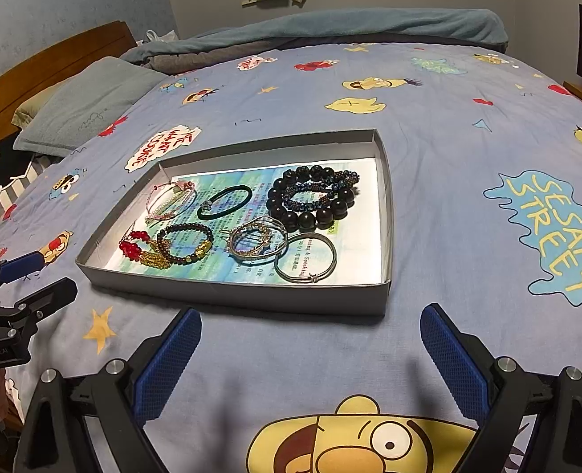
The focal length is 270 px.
What is the true 3D distance from the shallow grey box tray at (x=240, y=298) to pixel (x=378, y=338)? Answer in cm. Return JSON.
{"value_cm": 8.8}
What's the camera's distance to pixel (x=525, y=255)? Answer in cm. Return JSON.
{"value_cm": 15.5}
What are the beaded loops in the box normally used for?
Wearing on the wrist as jewellery
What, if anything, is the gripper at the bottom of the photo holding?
The gripper is not holding anything.
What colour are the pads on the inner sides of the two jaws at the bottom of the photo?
The pads are blue.
What depth would a depth sensor at the camera report for the shallow grey box tray at (x=240, y=298)? Answer in cm. Return JSON.
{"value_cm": 16.7}
